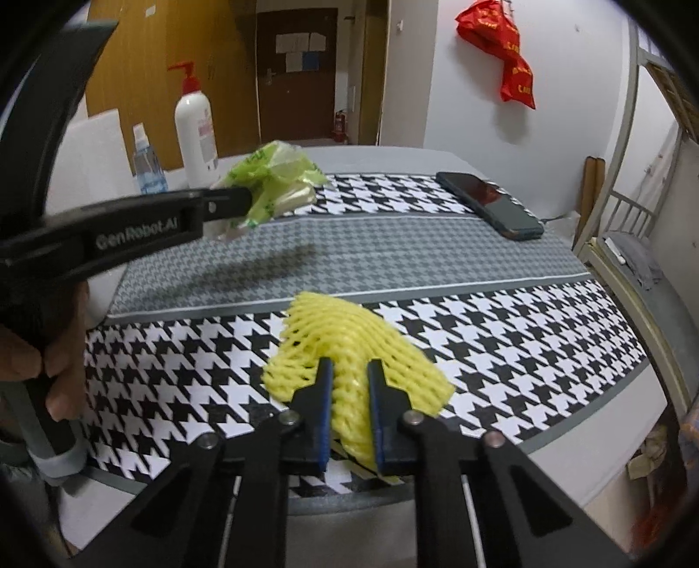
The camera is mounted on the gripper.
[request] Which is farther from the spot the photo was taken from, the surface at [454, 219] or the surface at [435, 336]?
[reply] The surface at [454, 219]
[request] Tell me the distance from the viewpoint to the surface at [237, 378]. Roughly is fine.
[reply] Approx. 0.14 m
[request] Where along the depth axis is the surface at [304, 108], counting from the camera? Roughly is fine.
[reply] Approx. 2.95 m
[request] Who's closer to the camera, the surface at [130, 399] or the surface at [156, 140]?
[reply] The surface at [130, 399]
